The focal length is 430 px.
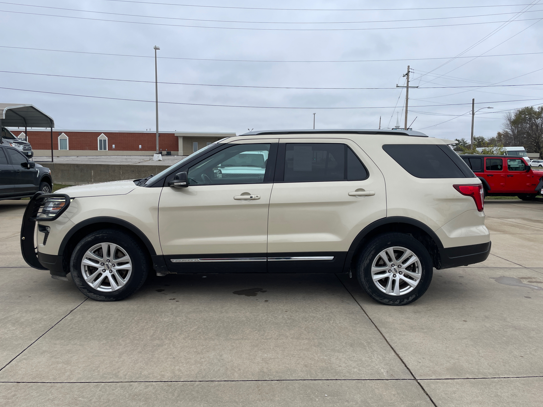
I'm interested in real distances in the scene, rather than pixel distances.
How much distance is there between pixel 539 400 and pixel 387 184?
2.33 metres

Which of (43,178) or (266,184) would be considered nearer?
(266,184)

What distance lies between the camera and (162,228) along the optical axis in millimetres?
4484

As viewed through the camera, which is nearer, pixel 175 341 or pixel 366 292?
pixel 175 341

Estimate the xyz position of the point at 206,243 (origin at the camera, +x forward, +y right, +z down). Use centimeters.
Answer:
(448, -68, 42)

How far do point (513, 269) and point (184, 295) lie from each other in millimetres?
4681

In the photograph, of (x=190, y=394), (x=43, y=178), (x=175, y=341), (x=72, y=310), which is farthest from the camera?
(x=43, y=178)

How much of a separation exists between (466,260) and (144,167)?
699 inches

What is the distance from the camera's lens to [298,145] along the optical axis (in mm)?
4648

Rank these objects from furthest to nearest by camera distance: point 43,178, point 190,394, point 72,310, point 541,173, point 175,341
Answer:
point 541,173 → point 43,178 → point 72,310 → point 175,341 → point 190,394

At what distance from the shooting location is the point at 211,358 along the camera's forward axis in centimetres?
337

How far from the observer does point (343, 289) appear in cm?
522

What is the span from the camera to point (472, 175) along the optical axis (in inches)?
183

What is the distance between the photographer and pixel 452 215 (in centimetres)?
452

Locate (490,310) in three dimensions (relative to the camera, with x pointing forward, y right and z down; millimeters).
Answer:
(4504, 2283, 1119)

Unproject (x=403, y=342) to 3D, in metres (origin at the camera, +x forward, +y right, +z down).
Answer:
(3.68, 1.12, 1.19)

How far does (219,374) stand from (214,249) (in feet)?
5.17

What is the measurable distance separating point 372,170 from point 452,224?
1005 millimetres

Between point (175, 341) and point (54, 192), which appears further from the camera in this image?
point (54, 192)

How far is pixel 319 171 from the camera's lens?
4.60 metres

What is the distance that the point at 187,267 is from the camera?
180 inches

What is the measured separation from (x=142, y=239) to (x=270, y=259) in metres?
1.35

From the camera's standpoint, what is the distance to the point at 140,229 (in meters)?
4.48
